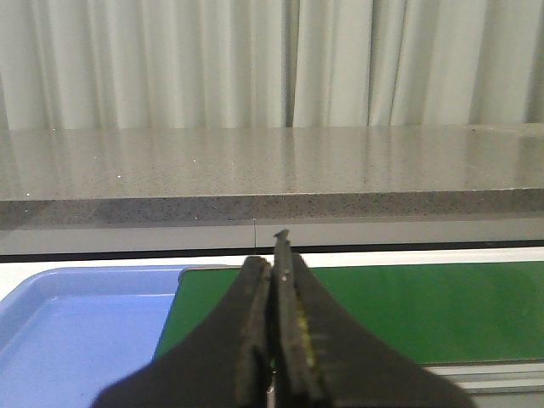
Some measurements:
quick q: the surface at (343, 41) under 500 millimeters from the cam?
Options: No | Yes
No
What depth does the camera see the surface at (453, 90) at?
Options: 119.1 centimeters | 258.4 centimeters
119.1 centimeters
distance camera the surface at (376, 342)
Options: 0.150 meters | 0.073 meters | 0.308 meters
0.073 meters
